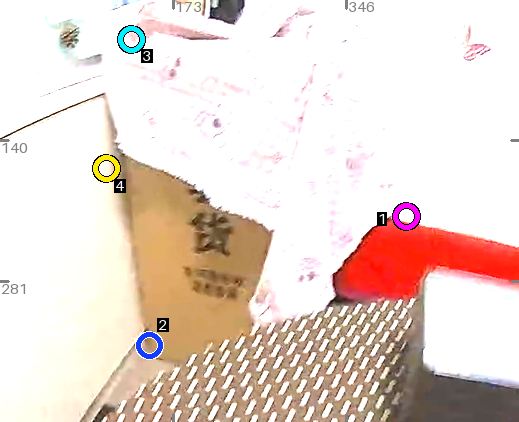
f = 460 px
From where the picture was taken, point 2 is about 4.2 feet away.
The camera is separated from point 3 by 3.1 feet.
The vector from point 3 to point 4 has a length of 0.9 feet.
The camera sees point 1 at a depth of 4.3 feet.
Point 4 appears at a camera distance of 3.3 feet.
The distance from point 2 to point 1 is 2.8 feet.
